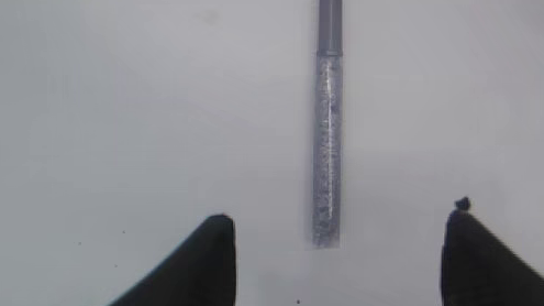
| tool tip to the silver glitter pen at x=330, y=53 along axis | 6.4 inches |
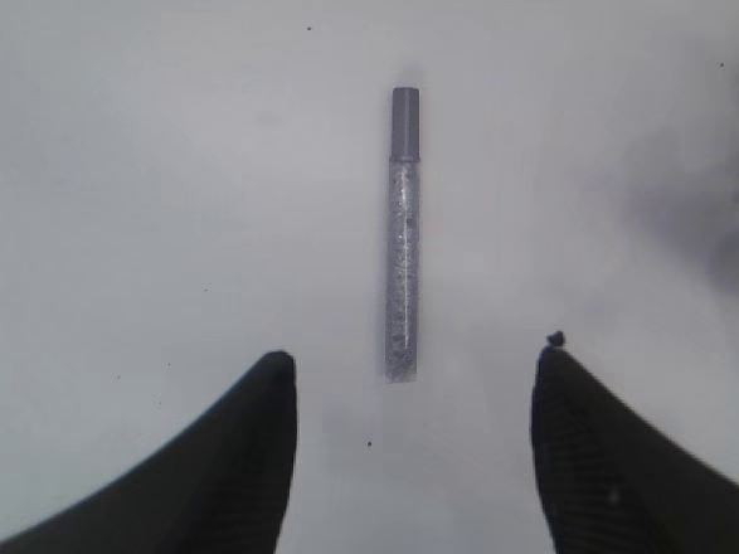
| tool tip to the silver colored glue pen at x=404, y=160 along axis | 6.4 inches |
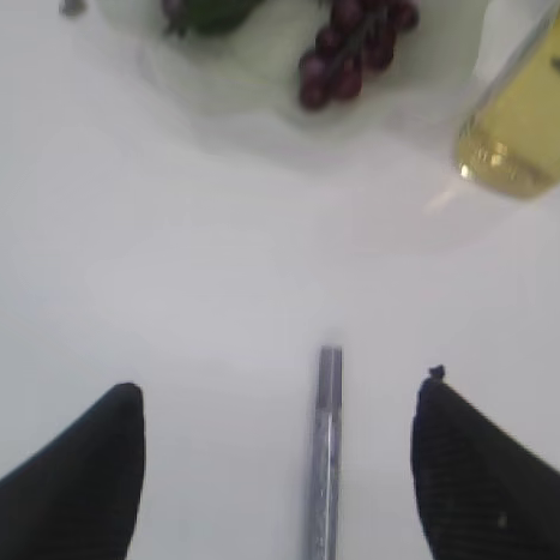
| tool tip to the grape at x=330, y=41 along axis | 10.1 inches |
